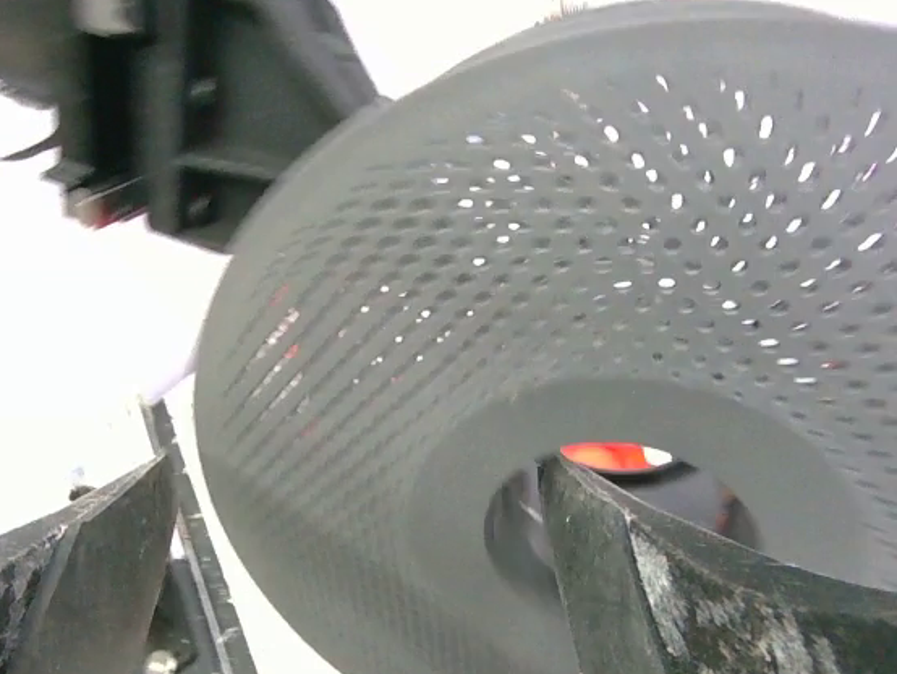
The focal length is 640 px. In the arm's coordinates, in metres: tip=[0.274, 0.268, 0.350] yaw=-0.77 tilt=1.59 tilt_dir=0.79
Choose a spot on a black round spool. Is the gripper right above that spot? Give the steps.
Black round spool: pixel (617, 234)
Going straight down, the gripper lands at: (357, 471)
Offset right in the picture ≈ 0.066 m
Offset up in the picture ≈ -0.002 m
Picture right, in the arm's axes = (cos(yaw), sin(yaw)) = (cos(-0.77), sin(-0.77)) = (0.718, -0.696)
Picture up, in the arm's axes = (-sin(yaw), cos(yaw)) = (0.696, 0.718)
Move = offset right × picture right + offset up × picture up = 0.066 × (0.718, -0.696) + (-0.002) × (0.696, 0.718) = (0.046, -0.047) m
Target = tip + move = (0.274, 0.268) + (0.046, -0.047) = (0.320, 0.221) m
Length of the move = √(0.046² + (-0.047)²) = 0.066 m
Lined up (within 0.02 m)? 0.066 ≥ 0.02, so no
